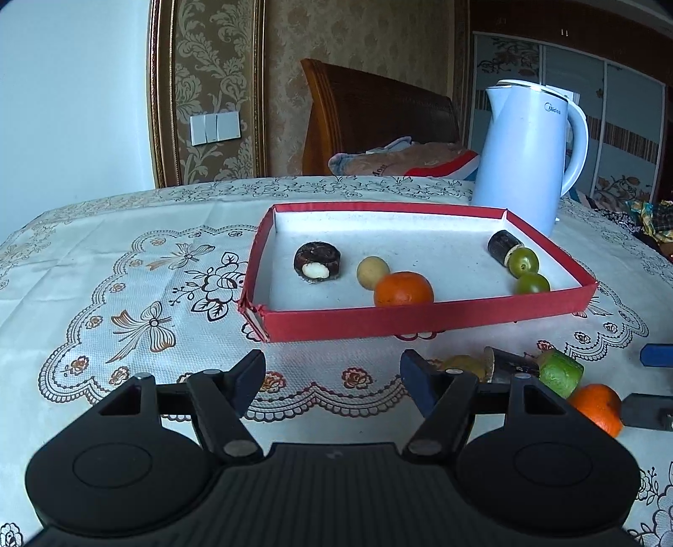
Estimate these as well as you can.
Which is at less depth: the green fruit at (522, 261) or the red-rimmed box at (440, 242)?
The green fruit
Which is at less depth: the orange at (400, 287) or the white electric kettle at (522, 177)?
The orange
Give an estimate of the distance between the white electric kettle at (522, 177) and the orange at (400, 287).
Approximately 31.9 centimeters
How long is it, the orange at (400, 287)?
Approximately 4.1 centimeters
